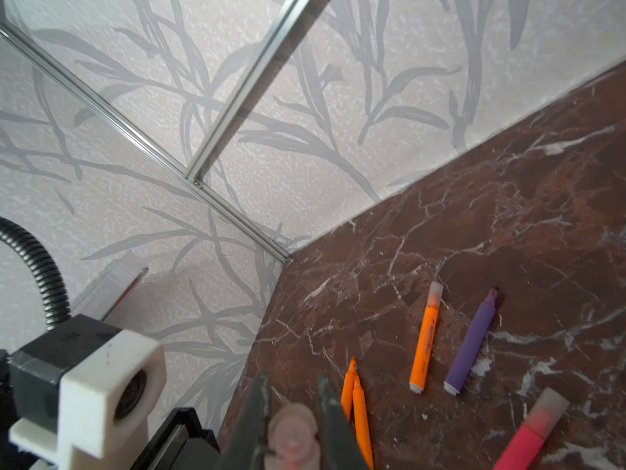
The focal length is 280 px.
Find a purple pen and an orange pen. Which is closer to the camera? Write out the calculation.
Purple pen: pixel (487, 311), depth ≈ 30.1 cm
Orange pen: pixel (435, 292), depth ≈ 36.8 cm
Comparison: 30.1 < 36.8
Closer to the camera: purple pen
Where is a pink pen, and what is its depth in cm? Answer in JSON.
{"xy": [549, 407], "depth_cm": 22.0}
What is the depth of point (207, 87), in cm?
64.0
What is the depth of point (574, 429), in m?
0.211
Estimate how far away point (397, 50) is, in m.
0.478
